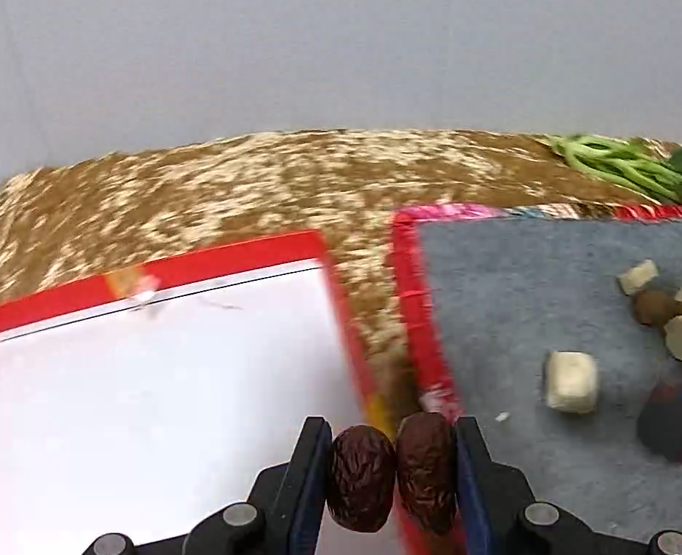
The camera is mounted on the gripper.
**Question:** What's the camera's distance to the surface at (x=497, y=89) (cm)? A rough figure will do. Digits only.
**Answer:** 37

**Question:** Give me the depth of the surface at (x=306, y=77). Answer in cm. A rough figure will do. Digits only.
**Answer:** 35

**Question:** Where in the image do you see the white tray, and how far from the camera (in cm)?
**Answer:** (x=142, y=404), 22 centimetres

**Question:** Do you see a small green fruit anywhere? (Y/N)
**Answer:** N

